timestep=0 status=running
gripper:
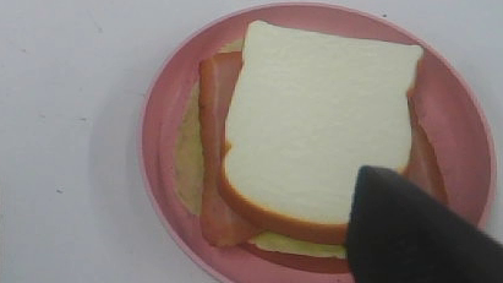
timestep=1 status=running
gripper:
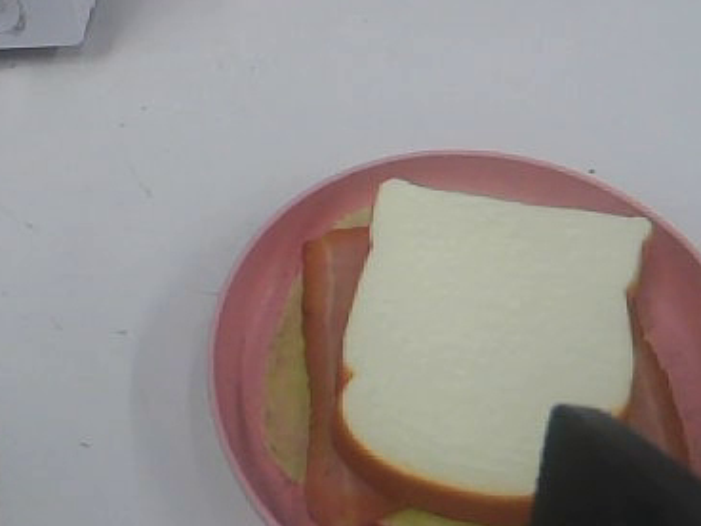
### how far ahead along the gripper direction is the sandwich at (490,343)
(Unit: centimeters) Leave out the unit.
20.5

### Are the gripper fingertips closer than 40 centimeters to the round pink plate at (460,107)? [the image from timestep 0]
Yes

